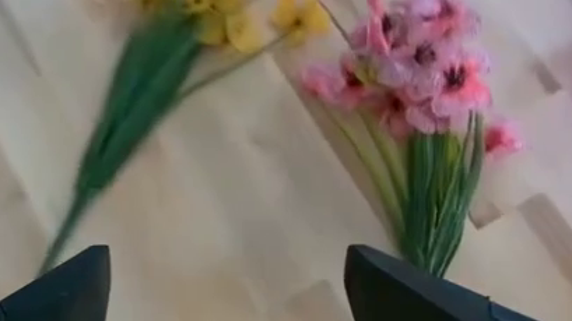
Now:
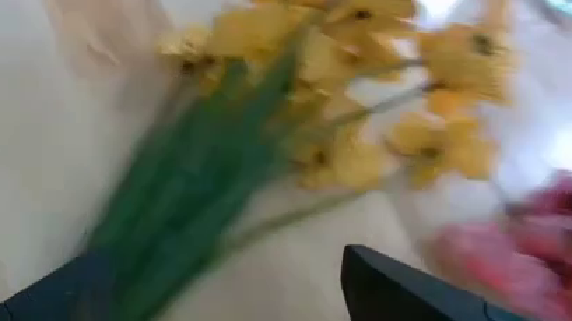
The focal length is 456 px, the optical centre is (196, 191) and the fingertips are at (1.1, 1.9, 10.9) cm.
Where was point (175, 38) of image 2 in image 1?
out of view
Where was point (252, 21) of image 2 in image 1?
out of view
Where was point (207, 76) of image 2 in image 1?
[150, 5]
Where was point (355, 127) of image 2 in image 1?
[240, 15]
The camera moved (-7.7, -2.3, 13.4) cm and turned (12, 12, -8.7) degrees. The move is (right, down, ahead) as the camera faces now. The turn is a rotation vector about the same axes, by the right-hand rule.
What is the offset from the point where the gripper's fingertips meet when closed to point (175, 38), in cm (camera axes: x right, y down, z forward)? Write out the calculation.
Match in image 1: out of view, so can't triangulate
Depth by eye ~ 16.4 cm
Right of the camera = (x - centre x) * depth / focal length = (175 - 196) * 16.4 / 456 = -0.8 cm
Down from the camera = (y - centre y) * depth / focal length = (38 - 191) * 16.4 / 456 = -5.5 cm
From the fingertips = (right, down, depth) - fingertips = (-0.8, -5.5, 16.4) - (1.1, 1.9, 10.9) = (-1.9, -7.4, 5.5) cm
Is that point where the fingertips would close? no
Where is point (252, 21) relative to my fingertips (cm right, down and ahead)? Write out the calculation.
Match in image 1: out of view, so can't triangulate
Depth by eye ~ 14.4 cm
Right of the camera = (x - centre x) * depth / focal length = (252 - 196) * 14.4 / 456 = 1.8 cm
Down from the camera = (y - centre y) * depth / focal length = (21 - 191) * 14.4 / 456 = -5.4 cm
From the fingertips = (right, down, depth) - fingertips = (1.8, -5.4, 14.4) - (1.1, 1.9, 10.9) = (0.7, -7.3, 3.5) cm
Is that point where the fingertips would close? no
